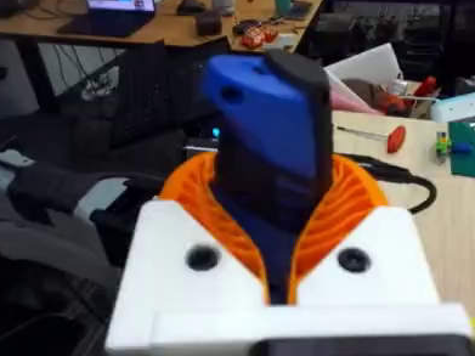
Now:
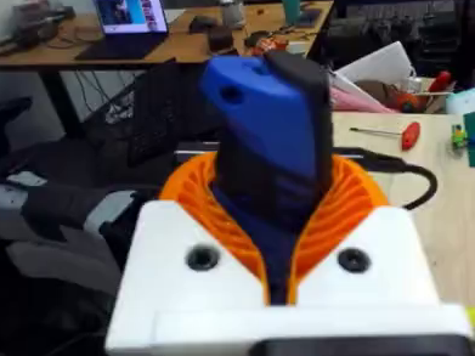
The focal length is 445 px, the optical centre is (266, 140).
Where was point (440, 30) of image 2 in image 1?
[423, 34]
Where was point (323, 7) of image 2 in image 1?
[313, 1]
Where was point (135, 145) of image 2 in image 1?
[118, 127]
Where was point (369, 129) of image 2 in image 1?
[356, 129]
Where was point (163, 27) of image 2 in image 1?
[150, 6]
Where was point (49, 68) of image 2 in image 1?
[27, 39]
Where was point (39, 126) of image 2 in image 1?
[12, 98]
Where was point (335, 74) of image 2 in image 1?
[325, 71]
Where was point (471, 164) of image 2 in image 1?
[453, 172]
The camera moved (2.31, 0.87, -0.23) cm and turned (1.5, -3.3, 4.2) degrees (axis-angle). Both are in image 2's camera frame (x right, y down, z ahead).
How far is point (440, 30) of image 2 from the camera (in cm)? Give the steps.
In image 1: (423, 34)
Lens distortion: small
Corrected for the turn = (423, 34) rotated by (-1.5, 3.3, -4.2) degrees = (443, 32)
Shift in x = 443 - 440 = 3 px, too small to triangulate
Depth ≈ 264.5 cm
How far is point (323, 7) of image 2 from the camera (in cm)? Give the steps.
In image 1: (313, 1)
Lens distortion: small
Corrected for the turn = (313, 1) rotated by (-1.5, 3.3, -4.2) degrees = (329, 9)
Shift in x = 329 - 323 = 6 px, too small to triangulate
Depth ≈ 185.3 cm
